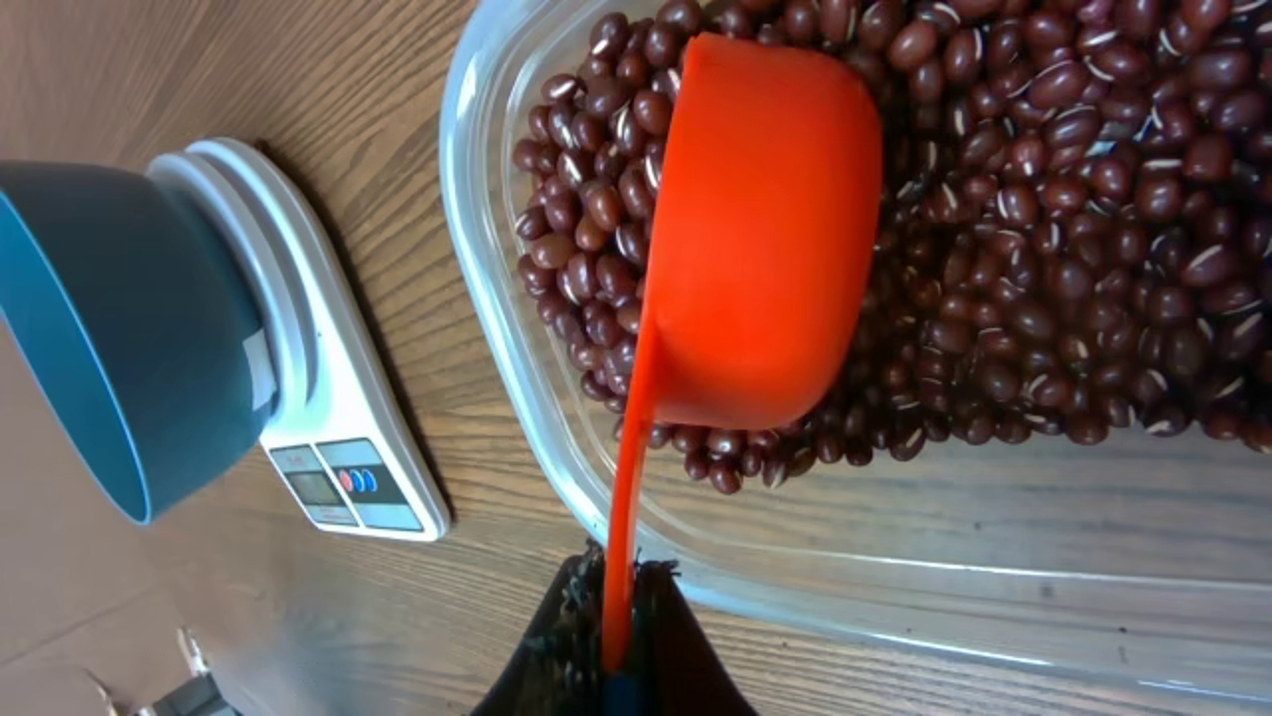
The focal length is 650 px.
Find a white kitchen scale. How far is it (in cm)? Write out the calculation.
Position in the image: (338, 440)
Edges: (206, 142), (380, 535)
Apparent span = sqrt((380 - 206)**2 + (535 - 142)**2) = 430 px
Actual span ~ 21.2 cm
Depth = focal length * actual span / apparent span = 650 * 21.2 / 430 = 32.0 cm
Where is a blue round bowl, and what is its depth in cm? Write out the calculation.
Position in the image: (126, 299)
Edges: (49, 166), (220, 474)
Apparent span = sqrt((220 - 49)**2 + (474 - 166)**2) = 352 px
Actual span ~ 13.8 cm
Depth = focal length * actual span / apparent span = 650 * 13.8 / 352 = 25.5 cm
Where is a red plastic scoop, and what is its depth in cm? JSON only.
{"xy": [766, 215], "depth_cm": 8.9}
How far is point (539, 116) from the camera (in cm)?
11.7
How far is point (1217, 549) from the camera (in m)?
0.130
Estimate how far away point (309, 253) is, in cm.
28.5
